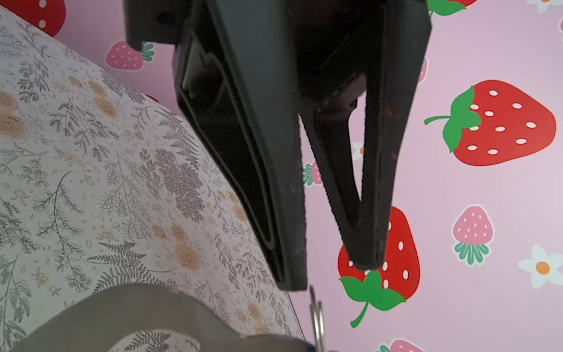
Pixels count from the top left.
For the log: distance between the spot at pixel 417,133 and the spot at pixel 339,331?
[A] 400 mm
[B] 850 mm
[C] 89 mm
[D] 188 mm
A
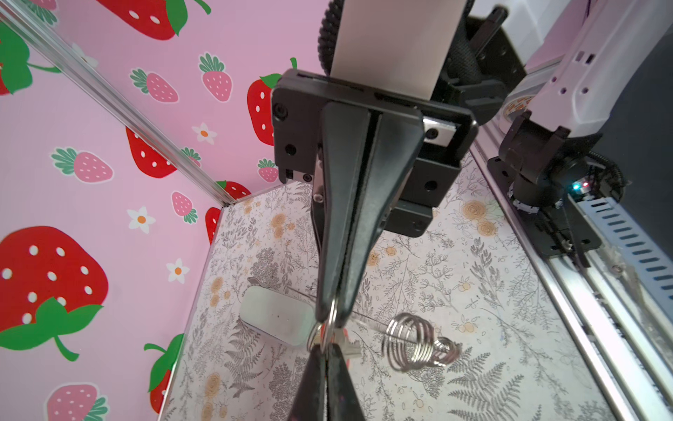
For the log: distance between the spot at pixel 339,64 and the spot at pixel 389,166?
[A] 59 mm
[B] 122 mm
A
